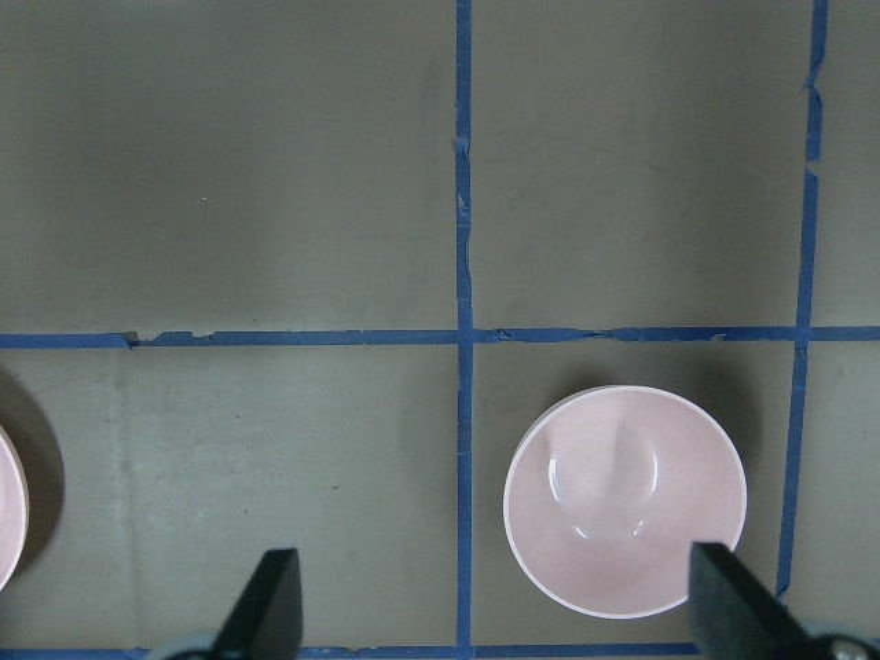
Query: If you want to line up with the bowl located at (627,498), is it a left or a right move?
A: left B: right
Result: B
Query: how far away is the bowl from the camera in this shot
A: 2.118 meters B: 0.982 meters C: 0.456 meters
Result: C
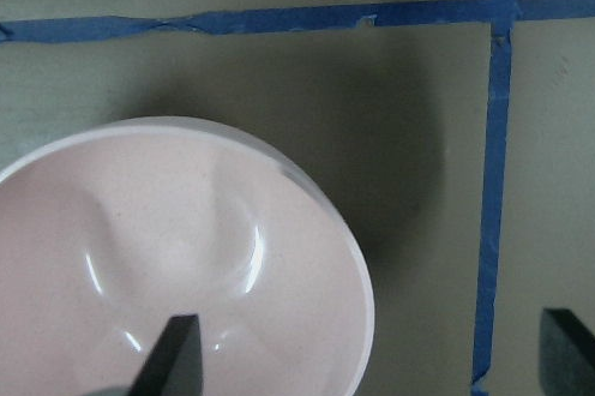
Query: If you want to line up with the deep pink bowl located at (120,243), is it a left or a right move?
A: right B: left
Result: B
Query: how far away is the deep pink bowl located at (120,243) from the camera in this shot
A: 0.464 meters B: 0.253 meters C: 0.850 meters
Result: B
